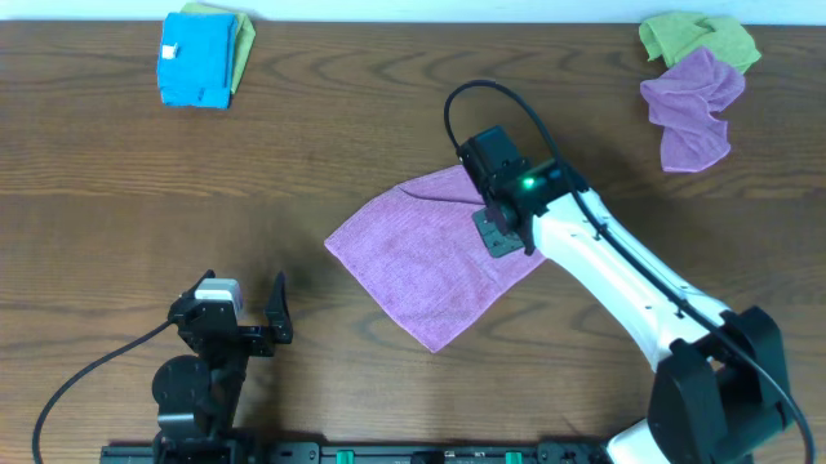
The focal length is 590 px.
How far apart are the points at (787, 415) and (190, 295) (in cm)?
61.9
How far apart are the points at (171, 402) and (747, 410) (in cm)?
50.3
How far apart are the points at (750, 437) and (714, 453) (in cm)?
3.2
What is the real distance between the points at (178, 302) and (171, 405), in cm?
16.7
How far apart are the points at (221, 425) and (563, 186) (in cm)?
43.8
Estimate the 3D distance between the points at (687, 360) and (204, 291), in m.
0.572
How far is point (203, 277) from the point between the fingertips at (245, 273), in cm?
5.2
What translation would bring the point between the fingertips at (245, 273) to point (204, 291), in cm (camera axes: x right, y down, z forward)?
-5.1, 2.3, -0.6
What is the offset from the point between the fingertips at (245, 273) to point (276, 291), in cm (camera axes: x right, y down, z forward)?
4.9, 1.9, -3.9
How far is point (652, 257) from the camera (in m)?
0.489
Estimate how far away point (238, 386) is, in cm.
67.1
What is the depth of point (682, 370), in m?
0.415
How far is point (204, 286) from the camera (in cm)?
75.7
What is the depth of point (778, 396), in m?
0.442
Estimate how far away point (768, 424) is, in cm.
44.8
